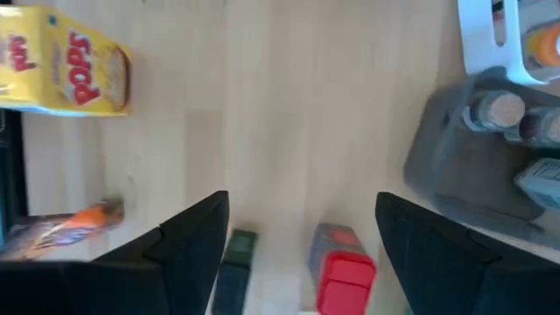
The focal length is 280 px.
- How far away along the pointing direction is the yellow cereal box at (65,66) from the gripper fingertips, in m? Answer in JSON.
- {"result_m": 0.136}
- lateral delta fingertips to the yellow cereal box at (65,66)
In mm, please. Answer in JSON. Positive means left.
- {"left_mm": 179}
